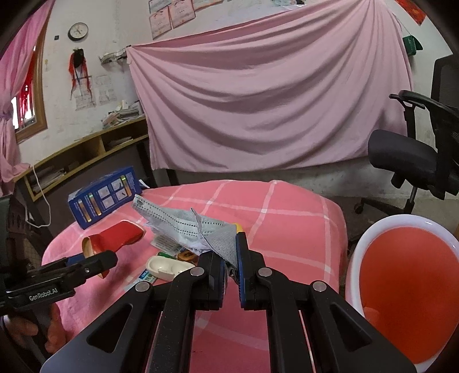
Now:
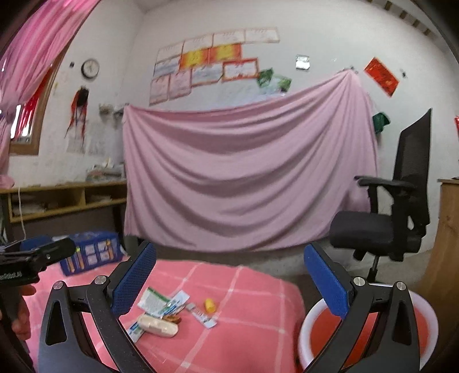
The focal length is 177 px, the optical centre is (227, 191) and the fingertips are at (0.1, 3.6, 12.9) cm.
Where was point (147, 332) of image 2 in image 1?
[159, 279]
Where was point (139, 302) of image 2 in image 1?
[153, 240]
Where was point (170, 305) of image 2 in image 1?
[189, 239]
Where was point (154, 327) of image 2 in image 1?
[165, 272]
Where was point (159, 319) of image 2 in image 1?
[173, 260]
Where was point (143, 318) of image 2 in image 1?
[153, 261]
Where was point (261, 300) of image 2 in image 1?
[301, 222]
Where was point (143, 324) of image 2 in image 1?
[152, 269]
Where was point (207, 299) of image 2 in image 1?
[236, 225]
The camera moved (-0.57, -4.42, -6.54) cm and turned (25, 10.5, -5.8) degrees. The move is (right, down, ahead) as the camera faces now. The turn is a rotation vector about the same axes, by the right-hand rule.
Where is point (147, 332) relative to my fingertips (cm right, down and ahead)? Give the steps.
Same point in image 1: (159, 279)
Lens distortion: too large to triangulate
Estimated depth ~ 16.8 cm
Right of the camera ~ -11.1 cm
Down from the camera ~ 19.6 cm
Offset = (right, down, depth) - fingertips = (-11.1, 19.6, 16.8) - (0.1, 3.6, 12.9) = (-11.2, 16.0, 3.9) cm
Would the fingertips close on that exact spot? no
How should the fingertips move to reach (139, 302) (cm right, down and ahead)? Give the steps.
Same point in image 1: (153, 240)
Lens distortion: too large to triangulate
Estimated depth ~ 22.5 cm
Right of the camera ~ -14.7 cm
Down from the camera ~ 18.4 cm
Offset = (right, down, depth) - fingertips = (-14.7, 18.4, 22.5) - (0.1, 3.6, 12.9) = (-14.8, 14.8, 9.6) cm
Would the fingertips close on that exact spot? no
